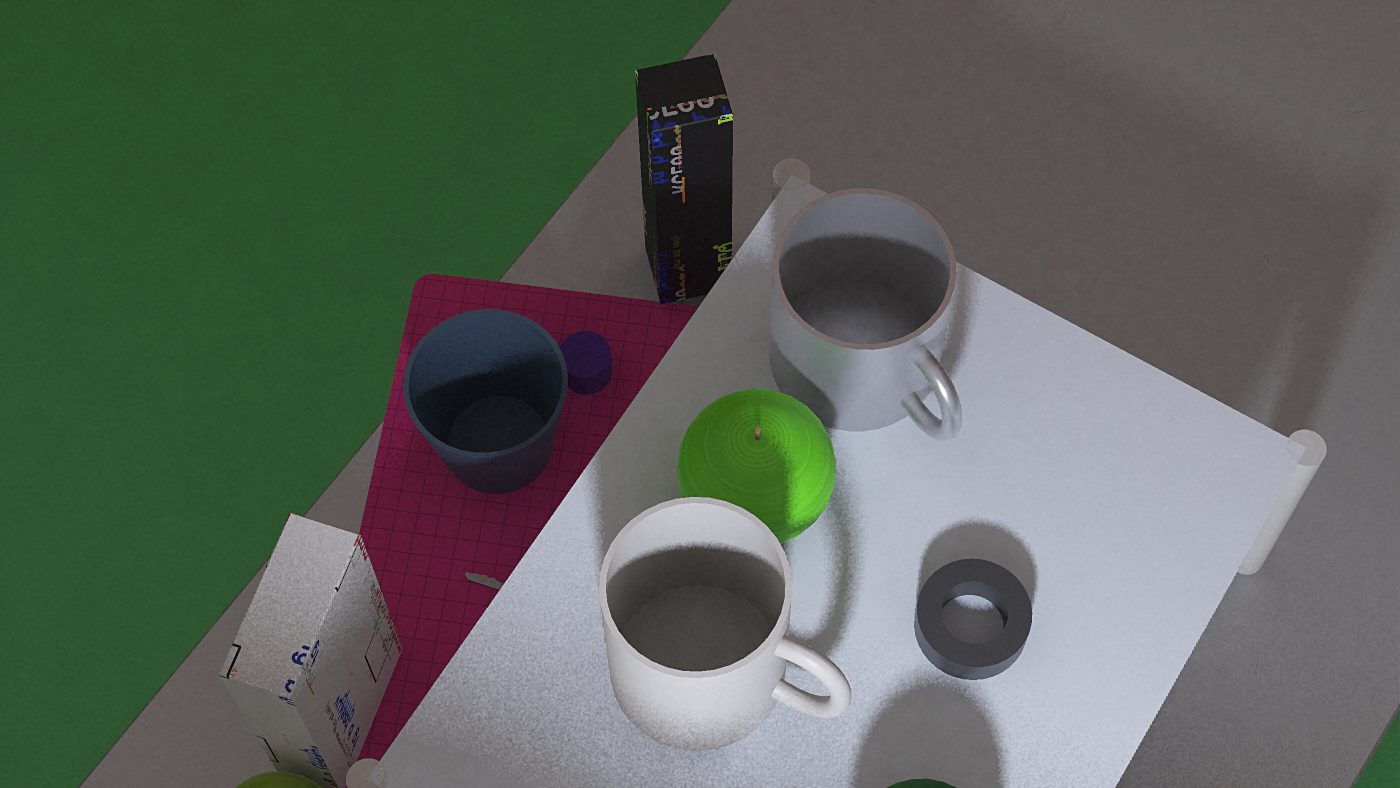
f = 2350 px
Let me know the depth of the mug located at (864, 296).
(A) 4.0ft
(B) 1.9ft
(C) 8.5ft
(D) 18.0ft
A
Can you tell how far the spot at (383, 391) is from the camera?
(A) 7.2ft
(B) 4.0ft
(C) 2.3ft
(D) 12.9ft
A
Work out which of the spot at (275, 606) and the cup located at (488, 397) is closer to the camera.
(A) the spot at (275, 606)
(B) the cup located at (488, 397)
A
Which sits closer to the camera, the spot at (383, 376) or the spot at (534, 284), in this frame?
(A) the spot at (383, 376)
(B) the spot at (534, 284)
B
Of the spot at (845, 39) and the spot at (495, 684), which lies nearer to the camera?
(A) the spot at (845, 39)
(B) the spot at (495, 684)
B
